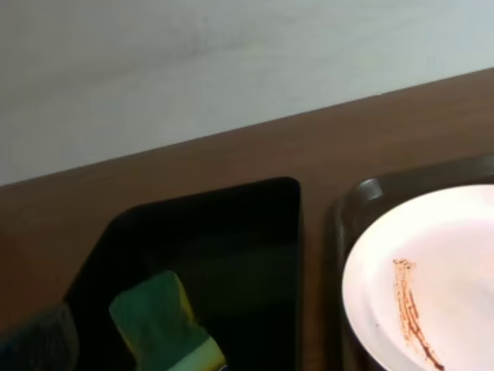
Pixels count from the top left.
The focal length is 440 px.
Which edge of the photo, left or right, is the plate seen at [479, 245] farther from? left
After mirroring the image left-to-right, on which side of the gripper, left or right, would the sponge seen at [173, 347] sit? right
